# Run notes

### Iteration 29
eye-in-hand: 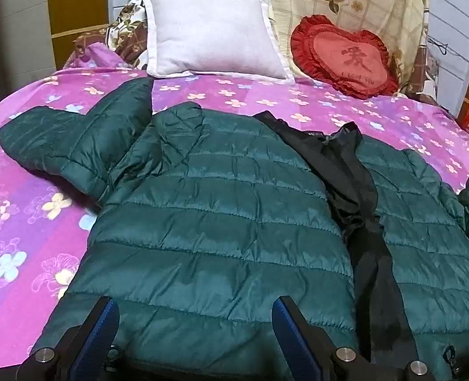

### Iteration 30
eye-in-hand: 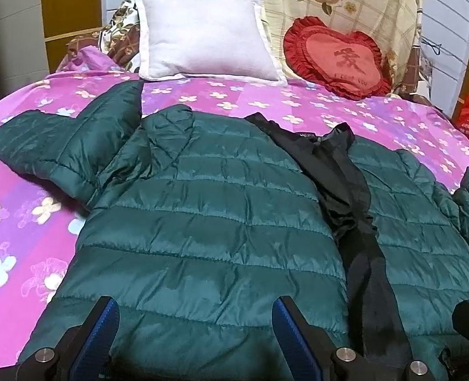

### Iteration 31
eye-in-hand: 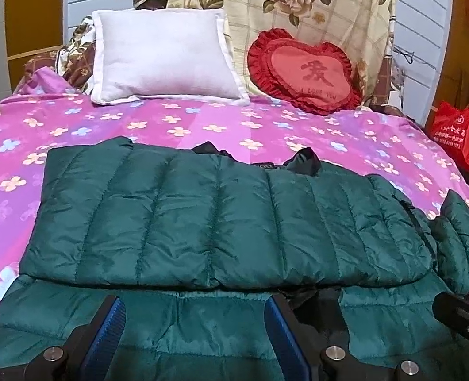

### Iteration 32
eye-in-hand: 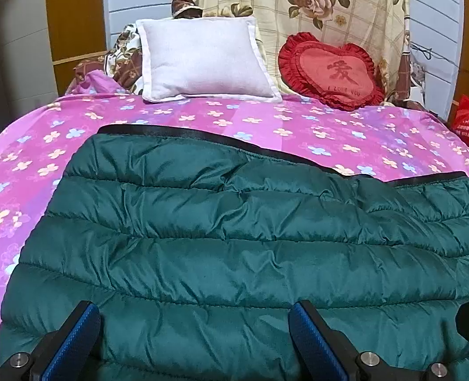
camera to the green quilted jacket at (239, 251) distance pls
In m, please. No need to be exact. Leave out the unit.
0.14
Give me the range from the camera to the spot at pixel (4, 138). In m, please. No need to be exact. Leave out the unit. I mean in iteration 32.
0.48
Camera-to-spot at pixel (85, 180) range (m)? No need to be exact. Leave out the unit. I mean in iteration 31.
0.21
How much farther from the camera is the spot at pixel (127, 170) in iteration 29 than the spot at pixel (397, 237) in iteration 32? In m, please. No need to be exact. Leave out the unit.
0.08
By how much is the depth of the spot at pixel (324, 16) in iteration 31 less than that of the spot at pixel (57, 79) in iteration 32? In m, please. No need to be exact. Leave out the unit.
0.27
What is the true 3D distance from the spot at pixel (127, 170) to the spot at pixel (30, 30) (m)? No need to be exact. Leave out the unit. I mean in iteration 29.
1.43
